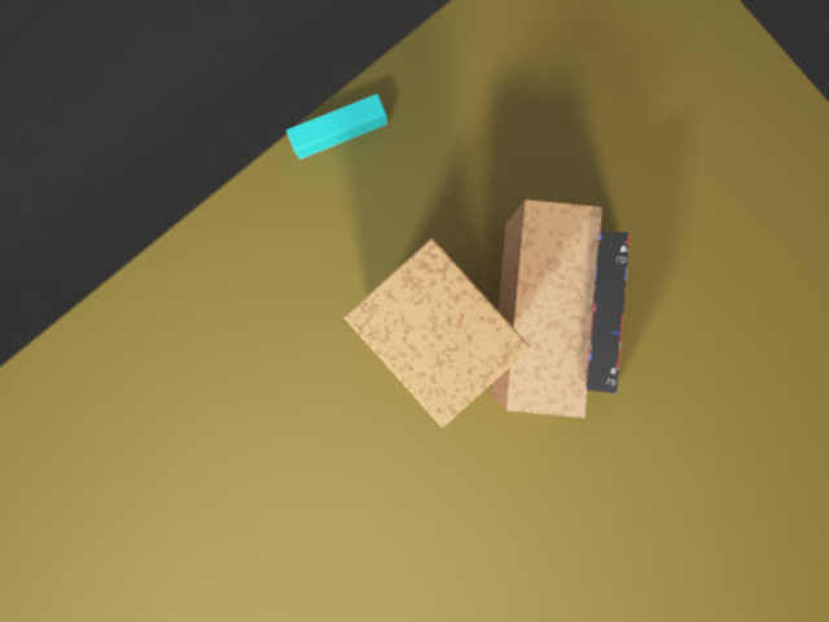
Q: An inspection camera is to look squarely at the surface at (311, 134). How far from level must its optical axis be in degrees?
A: approximately 89 degrees
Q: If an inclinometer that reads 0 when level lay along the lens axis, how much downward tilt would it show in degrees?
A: approximately 88 degrees
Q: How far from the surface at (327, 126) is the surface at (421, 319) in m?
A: approximately 0.207m
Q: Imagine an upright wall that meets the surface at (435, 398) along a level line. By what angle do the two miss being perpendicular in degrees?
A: approximately 0 degrees
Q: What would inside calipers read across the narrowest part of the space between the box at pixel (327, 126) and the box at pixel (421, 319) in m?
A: approximately 0.112m
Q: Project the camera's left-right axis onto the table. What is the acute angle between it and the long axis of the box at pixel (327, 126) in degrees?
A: approximately 22 degrees
